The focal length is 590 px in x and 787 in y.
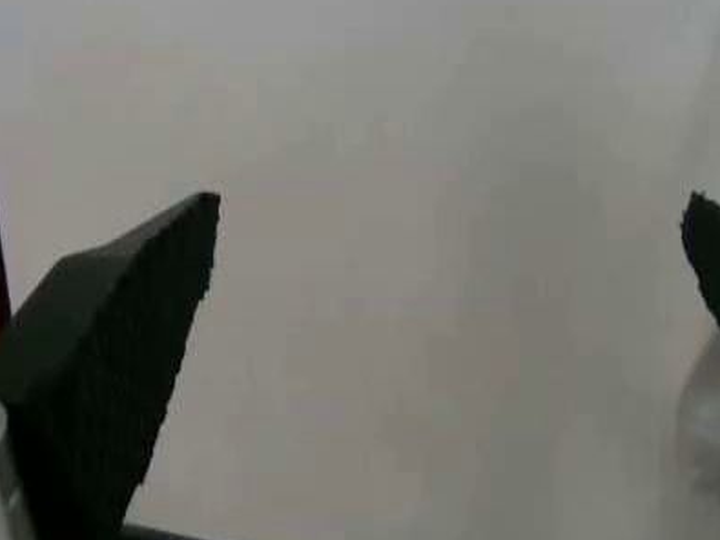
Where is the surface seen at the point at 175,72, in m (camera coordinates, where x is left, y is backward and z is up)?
(0.156, -0.510, 0.128)

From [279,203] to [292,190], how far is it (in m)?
0.015

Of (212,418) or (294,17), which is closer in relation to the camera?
(294,17)

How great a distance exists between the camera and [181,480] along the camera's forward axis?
61.8cm

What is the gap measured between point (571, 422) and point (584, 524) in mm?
76

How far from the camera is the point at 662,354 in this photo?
46.9cm

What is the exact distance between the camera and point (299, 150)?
0.500 m

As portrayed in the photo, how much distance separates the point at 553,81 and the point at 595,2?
5.2cm

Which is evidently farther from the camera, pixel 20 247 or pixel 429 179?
pixel 20 247

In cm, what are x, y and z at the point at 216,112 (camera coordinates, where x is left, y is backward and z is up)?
(12.2, -51.0, 10.2)

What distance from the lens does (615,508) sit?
51.2cm

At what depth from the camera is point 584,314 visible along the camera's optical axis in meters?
0.476

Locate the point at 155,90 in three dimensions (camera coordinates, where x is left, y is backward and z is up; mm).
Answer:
(176, -518, 117)

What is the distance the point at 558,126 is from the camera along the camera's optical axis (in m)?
0.445

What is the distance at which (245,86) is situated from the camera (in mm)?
498

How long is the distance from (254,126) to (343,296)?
0.133 m

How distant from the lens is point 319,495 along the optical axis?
581 millimetres

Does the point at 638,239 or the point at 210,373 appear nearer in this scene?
the point at 638,239

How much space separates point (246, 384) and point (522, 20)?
0.345 meters

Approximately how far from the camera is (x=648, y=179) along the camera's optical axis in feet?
1.440

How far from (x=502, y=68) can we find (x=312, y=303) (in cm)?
22.3
